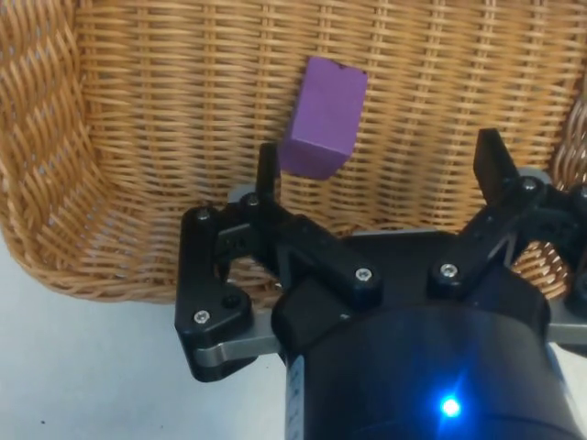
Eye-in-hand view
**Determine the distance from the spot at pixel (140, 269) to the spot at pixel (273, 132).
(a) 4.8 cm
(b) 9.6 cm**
b

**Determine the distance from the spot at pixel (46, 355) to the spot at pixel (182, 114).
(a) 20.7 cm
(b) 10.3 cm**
a

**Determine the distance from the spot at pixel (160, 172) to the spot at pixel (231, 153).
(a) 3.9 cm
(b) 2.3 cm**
a

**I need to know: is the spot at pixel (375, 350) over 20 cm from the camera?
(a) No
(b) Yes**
a

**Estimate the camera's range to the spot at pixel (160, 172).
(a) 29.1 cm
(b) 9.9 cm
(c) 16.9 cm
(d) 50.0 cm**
a

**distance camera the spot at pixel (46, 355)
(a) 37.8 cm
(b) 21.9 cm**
a

